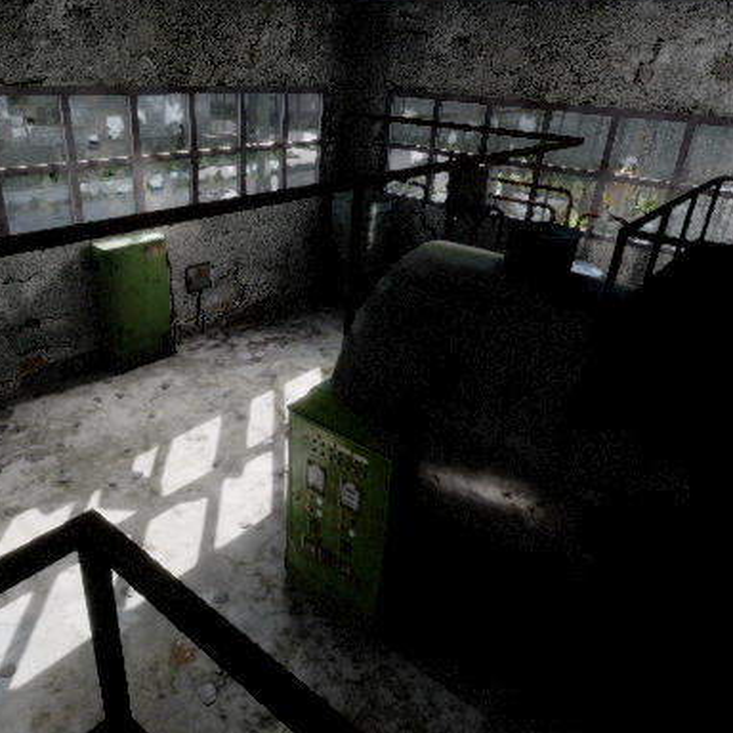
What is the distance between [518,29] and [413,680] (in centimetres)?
1193

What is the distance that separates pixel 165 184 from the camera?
2715cm

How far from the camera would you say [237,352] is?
1274 cm

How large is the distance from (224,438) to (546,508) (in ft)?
19.3

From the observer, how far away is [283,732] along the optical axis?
5762mm

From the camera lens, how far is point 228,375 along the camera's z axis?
11845mm

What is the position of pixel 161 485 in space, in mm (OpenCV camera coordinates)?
(-3015, 1736, 8710)

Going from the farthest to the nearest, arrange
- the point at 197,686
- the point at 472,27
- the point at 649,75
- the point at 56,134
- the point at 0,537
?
the point at 56,134
the point at 472,27
the point at 649,75
the point at 0,537
the point at 197,686

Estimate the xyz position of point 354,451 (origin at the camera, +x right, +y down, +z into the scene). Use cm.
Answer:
(-15, 82, 589)

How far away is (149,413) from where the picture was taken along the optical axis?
10.4 m

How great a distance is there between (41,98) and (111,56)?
3018 centimetres

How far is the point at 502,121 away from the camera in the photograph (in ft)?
151

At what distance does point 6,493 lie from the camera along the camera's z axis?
8.25m

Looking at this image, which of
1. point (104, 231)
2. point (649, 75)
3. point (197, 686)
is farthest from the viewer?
point (649, 75)

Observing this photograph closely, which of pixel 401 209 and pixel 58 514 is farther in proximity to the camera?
pixel 401 209

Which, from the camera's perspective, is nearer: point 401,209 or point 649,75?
point 649,75

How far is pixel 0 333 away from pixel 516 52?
1121cm

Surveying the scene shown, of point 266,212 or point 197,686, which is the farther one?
point 266,212

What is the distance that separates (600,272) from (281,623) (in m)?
9.15

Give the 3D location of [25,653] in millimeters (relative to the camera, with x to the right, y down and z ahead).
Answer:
(-3558, 2984, 6153)

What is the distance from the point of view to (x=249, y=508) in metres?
8.46

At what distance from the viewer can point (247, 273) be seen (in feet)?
46.3

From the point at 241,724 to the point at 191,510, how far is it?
3147 millimetres
